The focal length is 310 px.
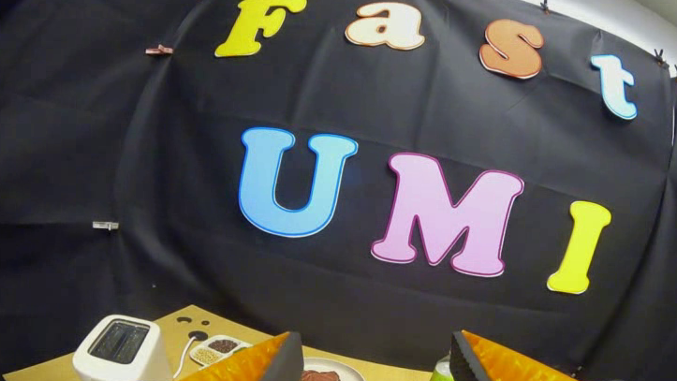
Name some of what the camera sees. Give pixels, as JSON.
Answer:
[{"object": "white toaster", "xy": [120, 354]}]

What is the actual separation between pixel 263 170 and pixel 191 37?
2.597ft

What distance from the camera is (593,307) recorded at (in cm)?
58.9

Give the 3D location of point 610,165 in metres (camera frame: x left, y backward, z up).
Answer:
(-0.752, -0.610, 0.108)

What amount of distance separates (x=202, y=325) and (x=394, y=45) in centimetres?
108.9

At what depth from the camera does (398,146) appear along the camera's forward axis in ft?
2.49

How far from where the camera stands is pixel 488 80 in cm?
71.8

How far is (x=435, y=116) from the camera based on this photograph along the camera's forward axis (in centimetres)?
74.3

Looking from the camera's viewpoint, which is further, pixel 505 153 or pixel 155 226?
pixel 155 226

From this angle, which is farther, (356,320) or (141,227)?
(141,227)

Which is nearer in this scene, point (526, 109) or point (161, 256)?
point (526, 109)

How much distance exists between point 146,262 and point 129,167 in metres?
0.41

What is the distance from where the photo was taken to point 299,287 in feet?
2.63

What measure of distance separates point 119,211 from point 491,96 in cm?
131.8

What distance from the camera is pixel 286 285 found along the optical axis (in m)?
0.81

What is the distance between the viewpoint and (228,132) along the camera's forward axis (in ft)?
2.93

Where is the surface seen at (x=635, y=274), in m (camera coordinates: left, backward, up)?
(-0.881, -0.561, -0.269)

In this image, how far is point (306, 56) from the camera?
85.2cm
